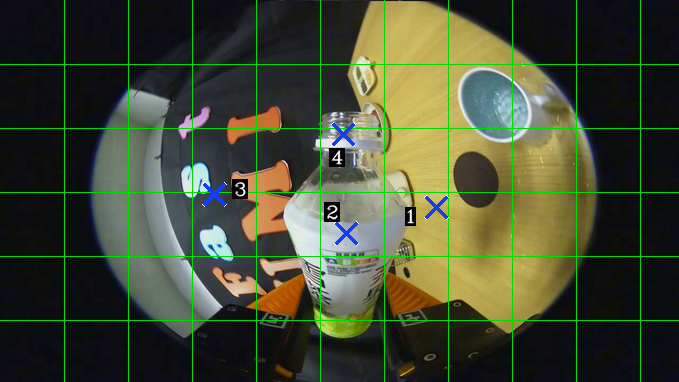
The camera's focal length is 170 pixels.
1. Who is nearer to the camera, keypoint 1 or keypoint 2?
Keypoint 2
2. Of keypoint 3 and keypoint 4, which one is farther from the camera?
Keypoint 3
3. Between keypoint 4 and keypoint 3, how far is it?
34.8 inches
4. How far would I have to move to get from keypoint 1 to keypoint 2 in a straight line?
15.3 inches
